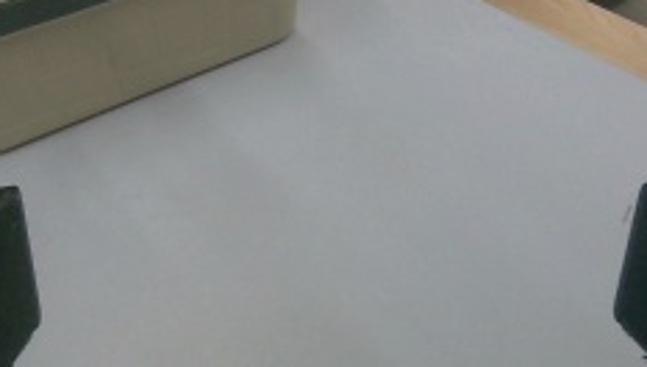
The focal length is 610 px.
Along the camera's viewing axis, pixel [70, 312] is 27.0 cm out.
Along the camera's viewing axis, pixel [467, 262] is 30.1 cm out.
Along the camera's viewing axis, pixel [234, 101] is 38.9 cm out.
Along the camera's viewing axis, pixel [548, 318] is 27.9 cm out.
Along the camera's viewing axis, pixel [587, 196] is 33.7 cm out.
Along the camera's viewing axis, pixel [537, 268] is 30.0 cm out.
